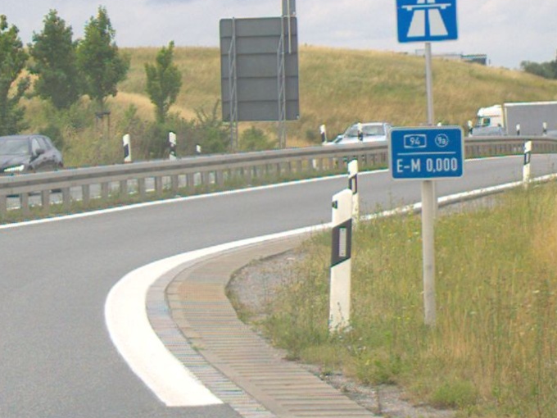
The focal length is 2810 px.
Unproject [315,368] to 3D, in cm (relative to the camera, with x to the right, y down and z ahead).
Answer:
(22, 93, 1653)

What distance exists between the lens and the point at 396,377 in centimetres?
1536

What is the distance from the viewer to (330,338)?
1744 centimetres

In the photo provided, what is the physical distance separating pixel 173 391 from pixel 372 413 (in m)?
1.49

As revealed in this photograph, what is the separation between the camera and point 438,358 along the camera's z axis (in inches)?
610

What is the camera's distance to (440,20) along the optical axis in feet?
125

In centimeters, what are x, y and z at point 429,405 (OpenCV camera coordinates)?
(77, 99, 1446)

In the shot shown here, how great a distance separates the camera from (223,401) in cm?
1473

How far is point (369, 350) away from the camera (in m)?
17.1

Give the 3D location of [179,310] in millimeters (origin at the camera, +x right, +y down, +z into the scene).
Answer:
(-761, 777, 21663)

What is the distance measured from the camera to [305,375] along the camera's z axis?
1608 centimetres

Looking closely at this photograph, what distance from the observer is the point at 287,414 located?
14.1 m

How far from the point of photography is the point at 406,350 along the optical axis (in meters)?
16.9
